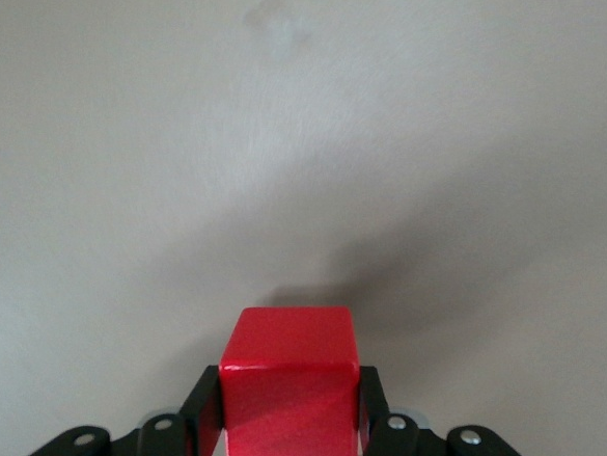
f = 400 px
Please tell me whether the red block seen at column 288, row 381 or point column 230, row 84 is farther from the camera. -> point column 230, row 84
How far away does point column 259, row 424 sit from the point where this was shot, in metres? Just the number. -> 0.142
How far off is point column 267, row 315 from whoever took this picture, in metres? Just the number. -> 0.173
How far is point column 27, row 303 from me, looking through this camera, in metres? Just the number. -> 0.224
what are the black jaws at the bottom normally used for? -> gripping and holding objects
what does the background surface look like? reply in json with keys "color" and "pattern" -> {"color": "light grey", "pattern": "plain"}
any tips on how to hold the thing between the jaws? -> grip it evenly on its two opposite sides, since its glossy surface could slip.
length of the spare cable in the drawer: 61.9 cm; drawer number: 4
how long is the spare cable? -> 61.9 cm
